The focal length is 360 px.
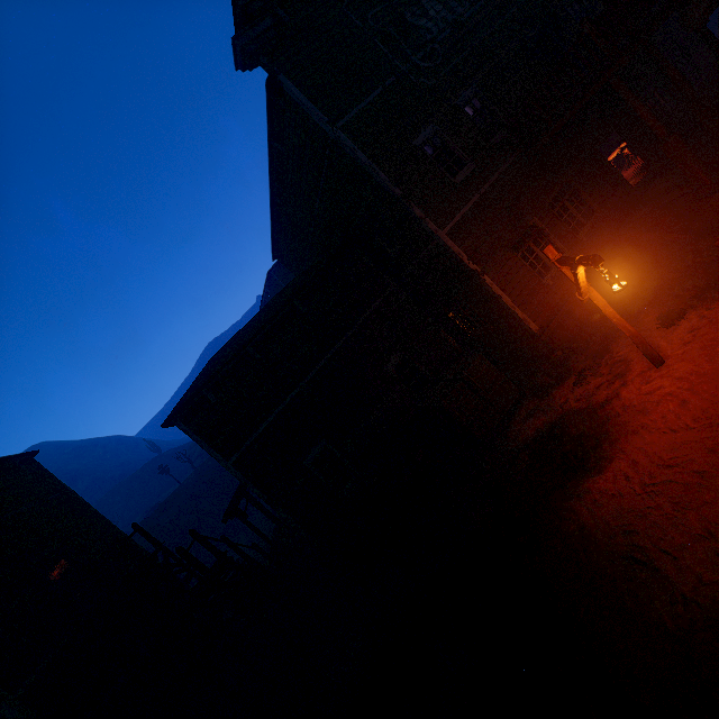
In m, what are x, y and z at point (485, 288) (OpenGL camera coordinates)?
(3.57, 2.02, -10.16)

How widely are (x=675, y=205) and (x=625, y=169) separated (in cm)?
835

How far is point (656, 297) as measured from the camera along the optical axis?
356 inches

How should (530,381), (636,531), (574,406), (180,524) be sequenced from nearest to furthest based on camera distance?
(636,531), (574,406), (530,381), (180,524)

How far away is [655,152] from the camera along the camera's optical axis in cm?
1216

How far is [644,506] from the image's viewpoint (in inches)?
216

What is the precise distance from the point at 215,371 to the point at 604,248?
12476 millimetres

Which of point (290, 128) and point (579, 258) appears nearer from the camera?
point (579, 258)

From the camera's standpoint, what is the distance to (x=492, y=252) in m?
10.2

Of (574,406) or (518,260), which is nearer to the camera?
(574,406)

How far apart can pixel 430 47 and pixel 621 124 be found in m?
6.81

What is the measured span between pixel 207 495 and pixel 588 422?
35.4 meters

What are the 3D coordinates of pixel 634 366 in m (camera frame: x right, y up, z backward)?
(6.01, -0.16, -7.86)

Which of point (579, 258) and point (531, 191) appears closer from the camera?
point (579, 258)

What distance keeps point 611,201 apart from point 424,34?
25.3 ft

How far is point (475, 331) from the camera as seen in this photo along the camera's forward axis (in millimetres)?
12266

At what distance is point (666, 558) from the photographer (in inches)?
187

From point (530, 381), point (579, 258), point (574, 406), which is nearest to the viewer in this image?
point (579, 258)

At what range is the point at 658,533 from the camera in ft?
16.6

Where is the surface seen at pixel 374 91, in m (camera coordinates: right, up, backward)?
(0.42, 7.46, -10.01)

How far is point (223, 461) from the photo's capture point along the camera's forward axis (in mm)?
10609

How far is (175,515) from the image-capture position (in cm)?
3281

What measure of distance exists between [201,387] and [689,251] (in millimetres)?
13720
